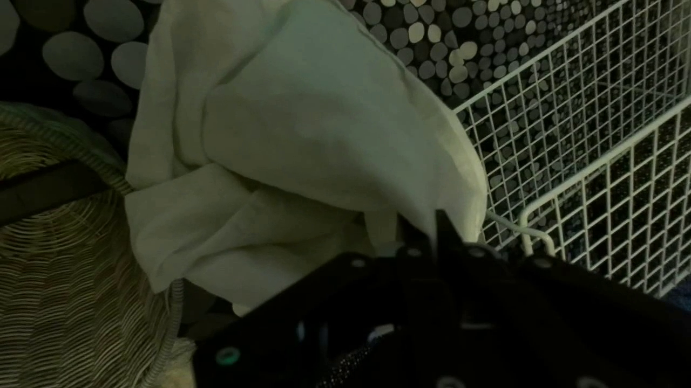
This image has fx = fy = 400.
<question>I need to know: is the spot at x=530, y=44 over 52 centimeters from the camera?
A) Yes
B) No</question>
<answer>A)</answer>
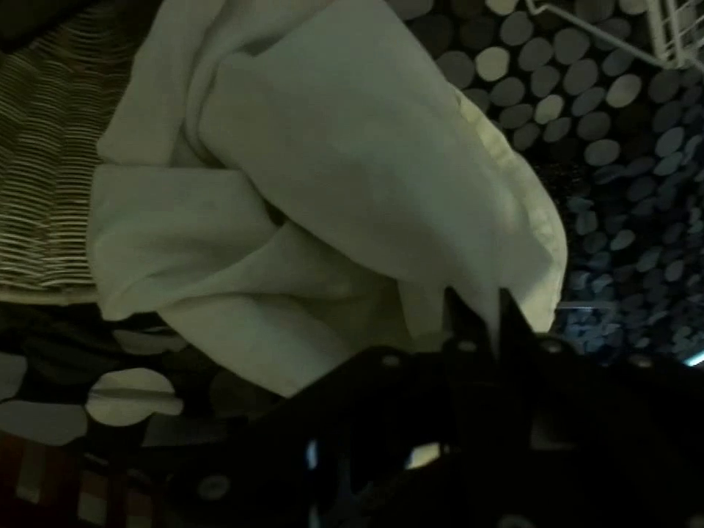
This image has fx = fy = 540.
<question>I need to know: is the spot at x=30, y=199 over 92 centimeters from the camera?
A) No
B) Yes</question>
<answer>A)</answer>
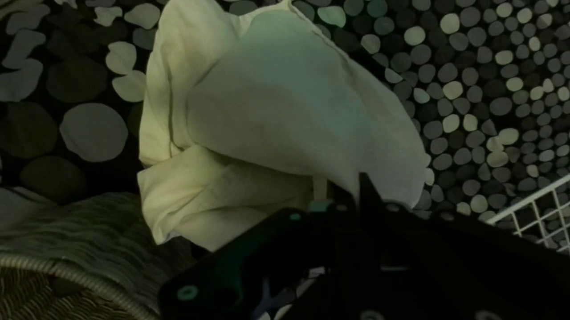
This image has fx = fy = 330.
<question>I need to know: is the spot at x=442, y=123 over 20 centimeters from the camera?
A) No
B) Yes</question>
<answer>B)</answer>
